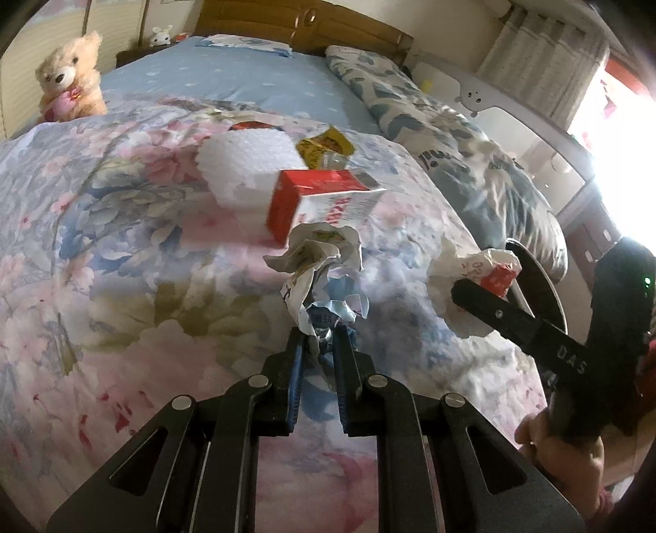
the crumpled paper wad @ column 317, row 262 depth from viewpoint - 11.3 cm
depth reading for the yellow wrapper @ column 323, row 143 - 22.7 cm
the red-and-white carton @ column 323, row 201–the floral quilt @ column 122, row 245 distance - 14.6 cm
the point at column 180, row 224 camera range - 16.6 cm
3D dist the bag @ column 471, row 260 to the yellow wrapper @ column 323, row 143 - 17.2 cm
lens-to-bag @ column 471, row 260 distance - 15.0 cm
